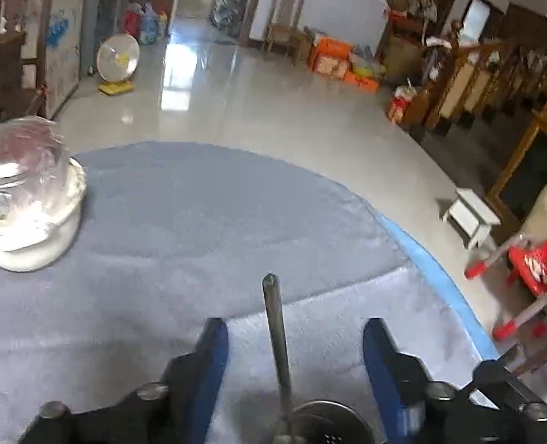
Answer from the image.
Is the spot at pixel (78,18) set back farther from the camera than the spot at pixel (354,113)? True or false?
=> False.
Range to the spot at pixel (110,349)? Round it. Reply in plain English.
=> Looks like 32 cm.
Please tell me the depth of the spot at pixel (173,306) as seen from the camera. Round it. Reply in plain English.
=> Approximately 38 cm.
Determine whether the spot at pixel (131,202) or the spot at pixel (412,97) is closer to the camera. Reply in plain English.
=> The nearer one is the spot at pixel (131,202).
